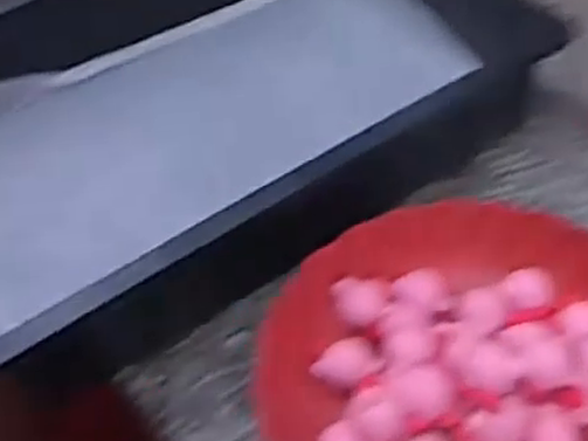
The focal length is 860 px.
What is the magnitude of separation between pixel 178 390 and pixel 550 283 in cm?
24.0

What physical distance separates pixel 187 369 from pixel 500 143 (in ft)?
0.958

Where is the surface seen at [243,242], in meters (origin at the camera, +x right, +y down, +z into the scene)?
(-0.038, 0.017, 0.672)

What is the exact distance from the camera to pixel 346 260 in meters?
0.533

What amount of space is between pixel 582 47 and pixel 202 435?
411mm

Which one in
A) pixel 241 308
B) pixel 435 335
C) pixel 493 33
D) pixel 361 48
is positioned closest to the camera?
pixel 435 335

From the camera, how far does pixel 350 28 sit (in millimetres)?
740

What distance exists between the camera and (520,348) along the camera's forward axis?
46.0 cm

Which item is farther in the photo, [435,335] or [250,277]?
[250,277]

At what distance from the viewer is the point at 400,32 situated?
0.721 meters

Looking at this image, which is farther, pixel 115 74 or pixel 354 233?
pixel 115 74

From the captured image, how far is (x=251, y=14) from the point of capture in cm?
76.2

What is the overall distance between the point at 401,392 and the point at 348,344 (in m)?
0.048

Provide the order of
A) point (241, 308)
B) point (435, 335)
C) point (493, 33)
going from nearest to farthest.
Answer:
1. point (435, 335)
2. point (241, 308)
3. point (493, 33)

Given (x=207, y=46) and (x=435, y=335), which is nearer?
(x=435, y=335)

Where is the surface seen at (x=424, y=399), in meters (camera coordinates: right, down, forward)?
(0.073, 0.099, 0.476)

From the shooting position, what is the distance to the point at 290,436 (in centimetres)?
48.7

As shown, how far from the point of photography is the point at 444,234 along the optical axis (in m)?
0.536

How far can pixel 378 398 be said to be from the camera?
1.498 feet

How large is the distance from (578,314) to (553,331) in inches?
0.78

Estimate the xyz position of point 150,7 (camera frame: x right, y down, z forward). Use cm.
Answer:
(-12.2, -18.2, 74.1)

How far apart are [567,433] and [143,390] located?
25.7 cm

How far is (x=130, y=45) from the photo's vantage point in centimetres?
74.1
